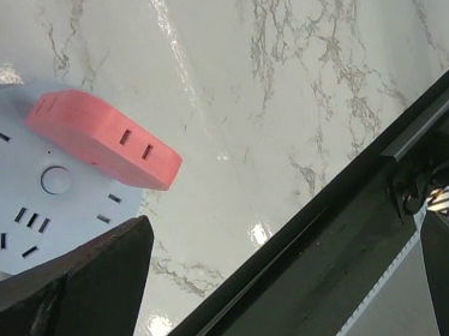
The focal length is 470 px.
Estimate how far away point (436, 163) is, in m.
0.572
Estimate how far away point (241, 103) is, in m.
0.366
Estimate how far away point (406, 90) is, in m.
0.547
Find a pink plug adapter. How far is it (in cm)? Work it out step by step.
Position in the image: (93, 131)
Endpoints: (39, 101), (174, 176)
Span in pixels = √((174 - 39)² + (176 - 101)²) = 154 px
Real span ≈ 6.9 cm
Depth = focal length · real span / span in pixels = 470 · 6.9 / 154 = 21.1 cm
